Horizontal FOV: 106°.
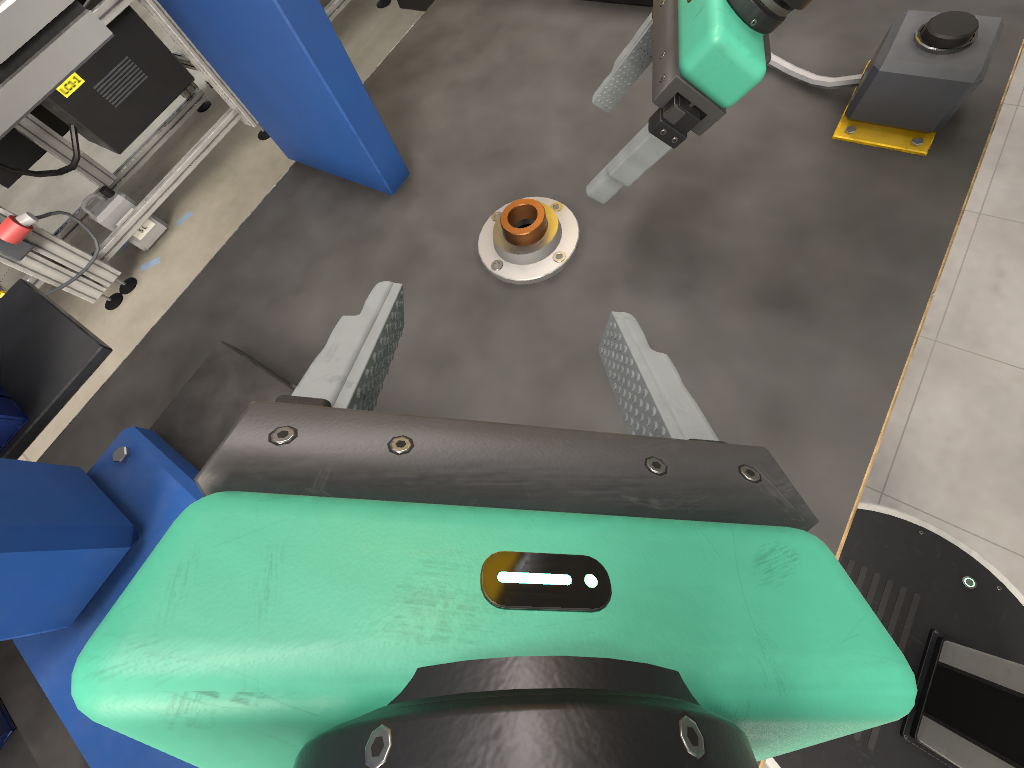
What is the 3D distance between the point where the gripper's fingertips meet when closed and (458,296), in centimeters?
27.1

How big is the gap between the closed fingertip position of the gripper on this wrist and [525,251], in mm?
257

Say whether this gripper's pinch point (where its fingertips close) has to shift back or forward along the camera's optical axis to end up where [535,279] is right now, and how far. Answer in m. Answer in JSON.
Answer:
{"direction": "forward", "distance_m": 0.238}

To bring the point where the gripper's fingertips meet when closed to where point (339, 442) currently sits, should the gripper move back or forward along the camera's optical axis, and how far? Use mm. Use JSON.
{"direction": "back", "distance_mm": 92}

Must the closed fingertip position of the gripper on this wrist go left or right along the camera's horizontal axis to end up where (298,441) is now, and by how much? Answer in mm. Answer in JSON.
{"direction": "left", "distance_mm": 36}

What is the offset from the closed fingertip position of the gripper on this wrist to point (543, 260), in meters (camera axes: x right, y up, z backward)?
(0.035, 0.102, -0.240)

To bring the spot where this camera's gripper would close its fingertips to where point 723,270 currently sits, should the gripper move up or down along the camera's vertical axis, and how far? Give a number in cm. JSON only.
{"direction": "up", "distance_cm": 8.1}

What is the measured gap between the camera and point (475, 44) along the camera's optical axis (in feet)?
1.870

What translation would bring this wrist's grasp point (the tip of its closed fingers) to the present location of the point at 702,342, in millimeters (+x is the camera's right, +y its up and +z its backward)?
(174, 10, -186)

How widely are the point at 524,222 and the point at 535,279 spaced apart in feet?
0.263

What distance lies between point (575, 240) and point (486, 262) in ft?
0.319

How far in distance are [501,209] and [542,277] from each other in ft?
0.349

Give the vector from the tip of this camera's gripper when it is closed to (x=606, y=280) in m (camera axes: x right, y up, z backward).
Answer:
(0.098, 0.077, -0.227)

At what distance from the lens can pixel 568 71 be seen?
0.509m

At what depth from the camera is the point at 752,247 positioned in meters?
0.370

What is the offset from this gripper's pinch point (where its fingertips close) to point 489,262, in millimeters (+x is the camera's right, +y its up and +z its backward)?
(-22, 104, -254)

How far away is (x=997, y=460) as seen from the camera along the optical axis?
100.4cm

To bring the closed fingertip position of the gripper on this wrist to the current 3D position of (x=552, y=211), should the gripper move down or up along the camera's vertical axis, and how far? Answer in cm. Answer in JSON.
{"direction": "up", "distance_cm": 15.4}

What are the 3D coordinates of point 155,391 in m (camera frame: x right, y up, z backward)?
(-0.426, -0.009, -0.459)

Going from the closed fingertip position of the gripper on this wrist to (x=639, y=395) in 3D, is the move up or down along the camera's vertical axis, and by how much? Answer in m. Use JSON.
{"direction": "down", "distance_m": 0.031}
